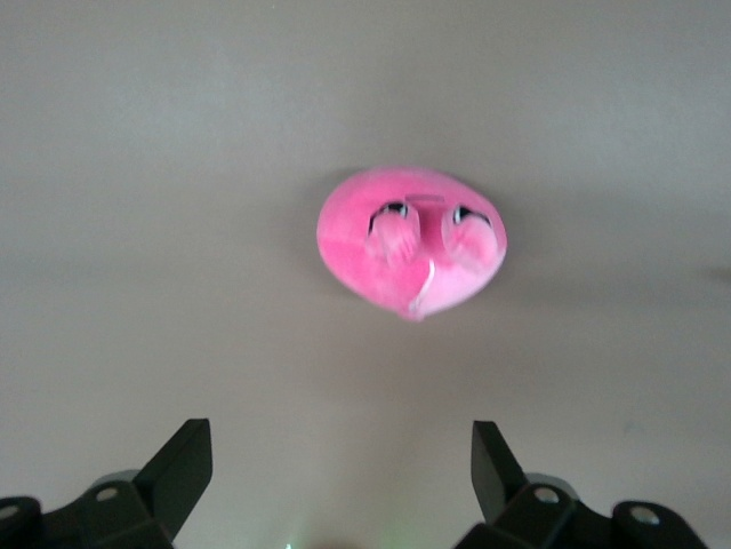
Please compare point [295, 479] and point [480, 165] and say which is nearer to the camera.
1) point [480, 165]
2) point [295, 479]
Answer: 1
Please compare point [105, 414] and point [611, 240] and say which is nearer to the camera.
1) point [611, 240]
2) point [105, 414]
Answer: 1
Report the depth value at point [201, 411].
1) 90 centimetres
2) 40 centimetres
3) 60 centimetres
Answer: 3
